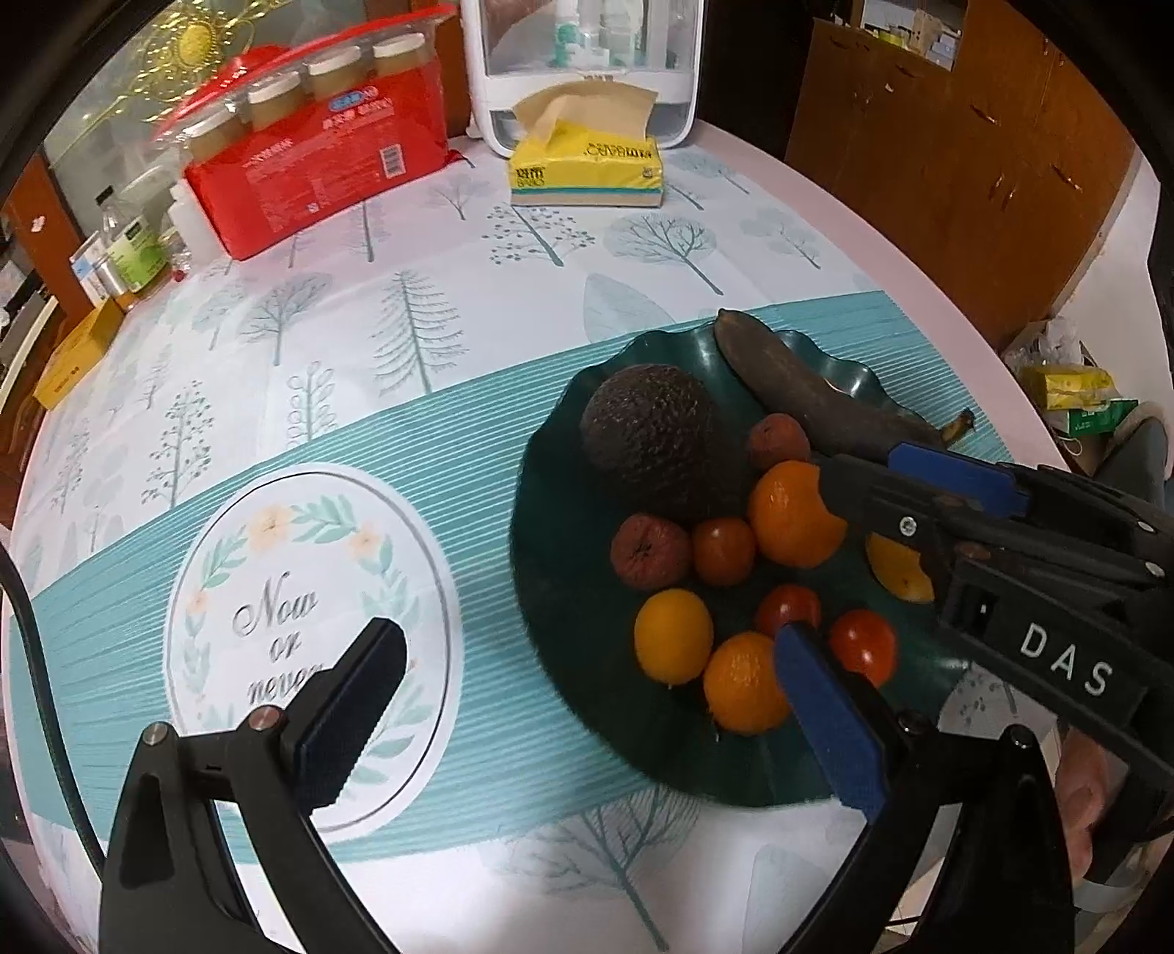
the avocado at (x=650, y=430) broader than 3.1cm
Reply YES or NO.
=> YES
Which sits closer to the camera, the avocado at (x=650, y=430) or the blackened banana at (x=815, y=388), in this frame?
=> The avocado
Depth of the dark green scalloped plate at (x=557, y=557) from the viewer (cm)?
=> 18.4cm
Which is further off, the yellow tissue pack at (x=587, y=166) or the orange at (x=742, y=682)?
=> The yellow tissue pack
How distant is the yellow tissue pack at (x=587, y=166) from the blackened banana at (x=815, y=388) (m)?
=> 0.275m
